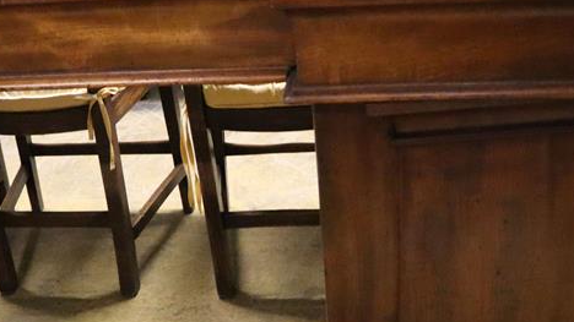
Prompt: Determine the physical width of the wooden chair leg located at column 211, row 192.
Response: Somewhere near 5 centimetres.

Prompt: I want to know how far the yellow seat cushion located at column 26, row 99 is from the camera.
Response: 242 centimetres or so.

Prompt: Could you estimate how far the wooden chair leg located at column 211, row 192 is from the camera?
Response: About 257 centimetres from the camera.

